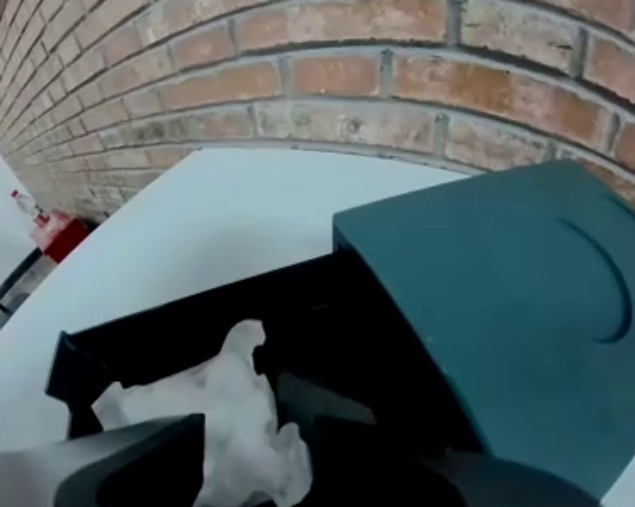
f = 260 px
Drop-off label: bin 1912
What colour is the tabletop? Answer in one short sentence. The tabletop is white.
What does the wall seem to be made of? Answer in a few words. Bricks and mortar
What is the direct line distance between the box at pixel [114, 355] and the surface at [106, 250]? 0.194 meters.
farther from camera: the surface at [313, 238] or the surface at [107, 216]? The surface at [107, 216].
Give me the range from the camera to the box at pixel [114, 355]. 0.112 meters.
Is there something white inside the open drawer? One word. Yes
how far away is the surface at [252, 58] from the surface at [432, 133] 0.235 meters.
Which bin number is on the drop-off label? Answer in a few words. Bin 1912
